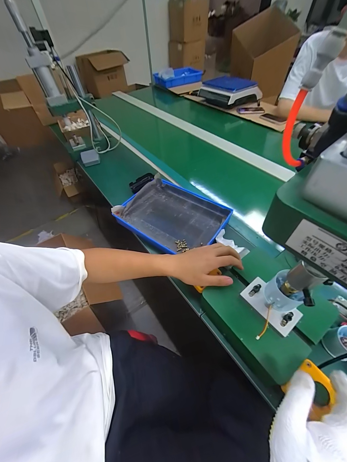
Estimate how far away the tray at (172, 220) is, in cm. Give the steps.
Opposite edges: (123, 203), (214, 242)
Actual span ≈ 32.5 cm
Apparent span = √((214 − 123)² + (242 − 203)²) = 99 px
Focal length ≈ 180 px
Distance = focal length × actual span / apparent span = 180 × 32.5 / 99 = 59.1 cm
